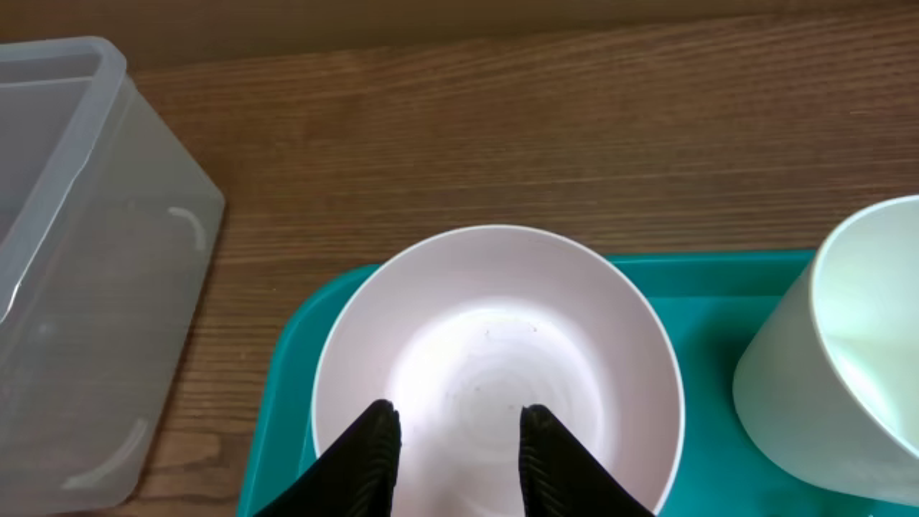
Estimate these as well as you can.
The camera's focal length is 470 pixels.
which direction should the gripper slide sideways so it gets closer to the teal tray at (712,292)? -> right
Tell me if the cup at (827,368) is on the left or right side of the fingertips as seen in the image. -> right
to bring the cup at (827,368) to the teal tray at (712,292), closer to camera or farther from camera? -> farther
